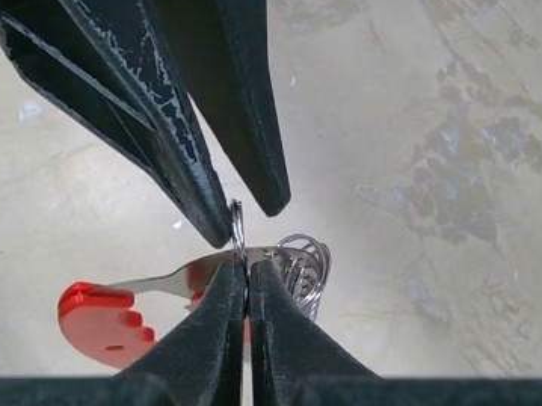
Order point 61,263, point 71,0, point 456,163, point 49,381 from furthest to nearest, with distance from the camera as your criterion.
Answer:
point 456,163
point 61,263
point 71,0
point 49,381

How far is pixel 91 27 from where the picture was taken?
0.117 m

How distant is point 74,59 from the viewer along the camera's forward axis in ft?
0.484

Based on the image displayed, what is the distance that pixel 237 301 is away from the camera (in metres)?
0.113

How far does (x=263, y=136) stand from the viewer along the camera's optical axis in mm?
150

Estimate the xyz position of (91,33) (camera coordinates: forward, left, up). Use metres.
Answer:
(0.118, 0.036, 0.034)

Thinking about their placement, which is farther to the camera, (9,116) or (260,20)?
(9,116)

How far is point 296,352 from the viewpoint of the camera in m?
0.087

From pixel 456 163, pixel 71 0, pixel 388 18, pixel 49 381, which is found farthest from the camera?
pixel 388 18

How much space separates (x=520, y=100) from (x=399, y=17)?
0.422 feet

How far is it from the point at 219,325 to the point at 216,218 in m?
0.055

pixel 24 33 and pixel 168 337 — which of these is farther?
pixel 24 33

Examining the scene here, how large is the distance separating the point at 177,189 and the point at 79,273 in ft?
0.967

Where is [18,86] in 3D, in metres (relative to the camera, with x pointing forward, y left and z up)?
(0.467, 0.202, 0.093)

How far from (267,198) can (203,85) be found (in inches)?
1.39

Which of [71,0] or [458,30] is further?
[458,30]

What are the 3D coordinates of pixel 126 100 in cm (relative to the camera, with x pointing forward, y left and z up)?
(14.3, 3.5, 2.5)

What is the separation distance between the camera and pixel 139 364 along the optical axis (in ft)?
0.264

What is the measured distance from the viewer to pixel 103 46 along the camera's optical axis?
0.394 feet

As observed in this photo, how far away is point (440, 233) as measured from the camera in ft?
1.534

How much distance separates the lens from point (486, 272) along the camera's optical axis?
1.512 ft

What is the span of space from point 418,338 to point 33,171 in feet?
1.030

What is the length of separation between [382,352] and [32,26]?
1.152 ft
